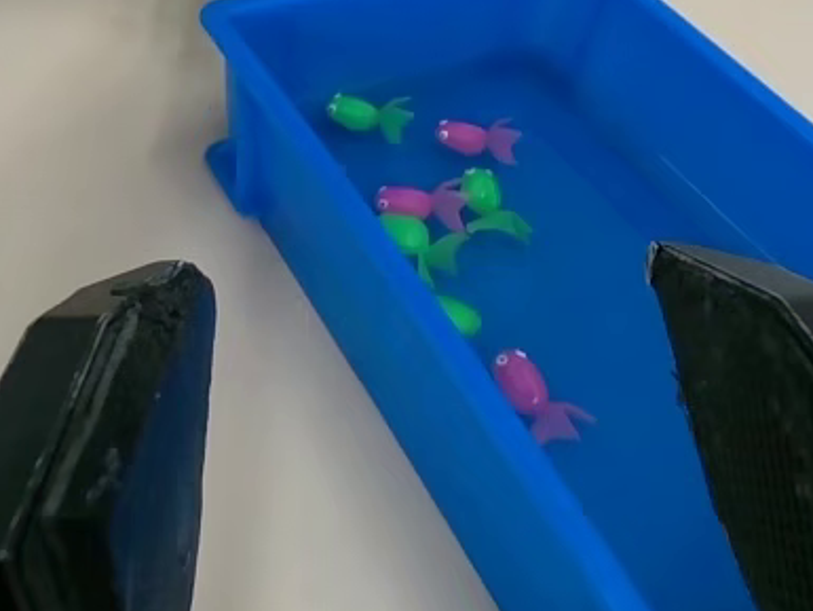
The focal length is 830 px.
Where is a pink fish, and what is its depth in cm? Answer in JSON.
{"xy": [518, 375], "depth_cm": 29.4}
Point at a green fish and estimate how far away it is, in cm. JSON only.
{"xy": [349, 110], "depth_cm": 35.9}
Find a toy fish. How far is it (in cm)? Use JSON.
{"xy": [410, 201], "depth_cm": 33.4}
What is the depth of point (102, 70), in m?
0.385
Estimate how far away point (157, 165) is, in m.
0.350
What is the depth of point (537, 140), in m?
0.374
